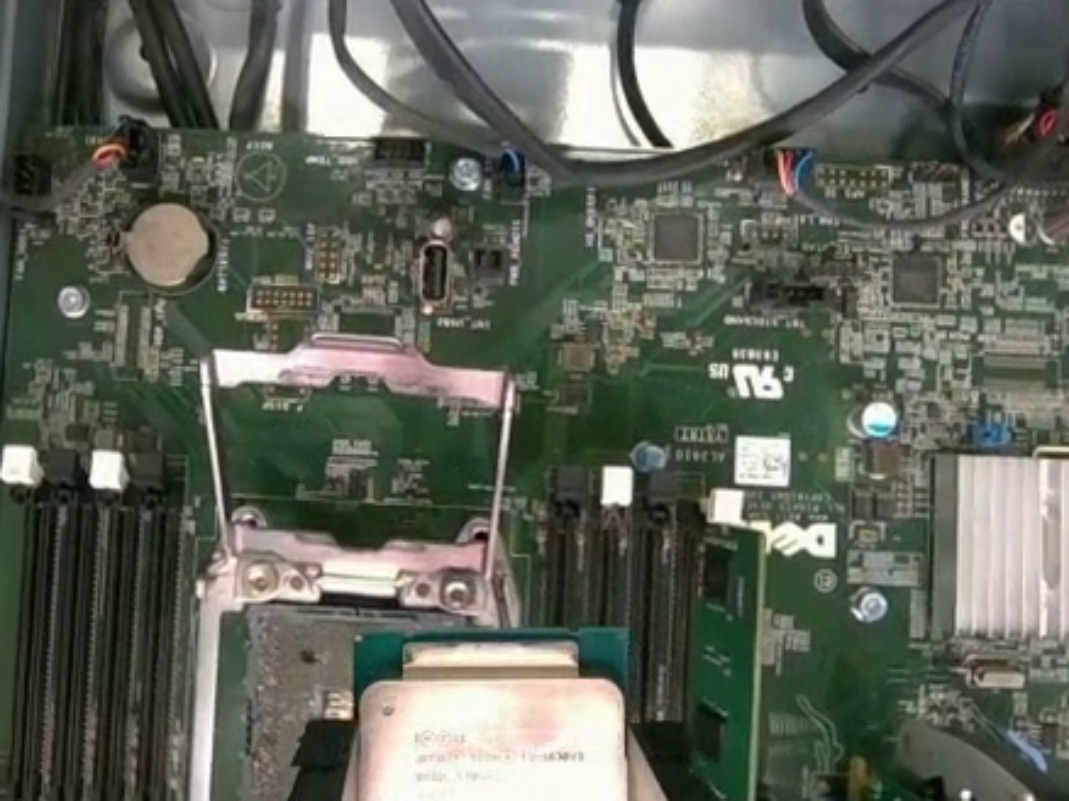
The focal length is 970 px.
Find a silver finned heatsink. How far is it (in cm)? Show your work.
Location: (1040, 536)
Edges: (1039, 637), (1044, 459)
Size in the image = sqrt((1044 - 1039)^2 + (637 - 459)^2) = 178 px
Actual size ≈ 4.1 cm
Distance = focal length * actual size / size in the image = 970 * 4.1 / 178 = 22.3 cm
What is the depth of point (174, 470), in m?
0.233
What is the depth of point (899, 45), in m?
0.218
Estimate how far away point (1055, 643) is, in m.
0.227
